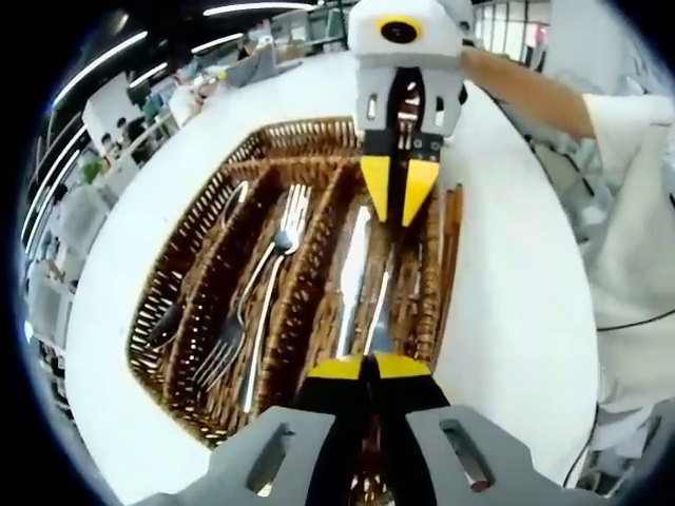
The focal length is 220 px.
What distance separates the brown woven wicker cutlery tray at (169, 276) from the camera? 17.4 centimeters
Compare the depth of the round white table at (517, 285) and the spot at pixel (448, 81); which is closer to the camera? The spot at pixel (448, 81)
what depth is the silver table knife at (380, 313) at 16.0 centimeters
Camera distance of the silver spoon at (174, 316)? 16.3 centimeters
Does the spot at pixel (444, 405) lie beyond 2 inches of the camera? Yep
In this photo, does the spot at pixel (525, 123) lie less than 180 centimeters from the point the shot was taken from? Yep
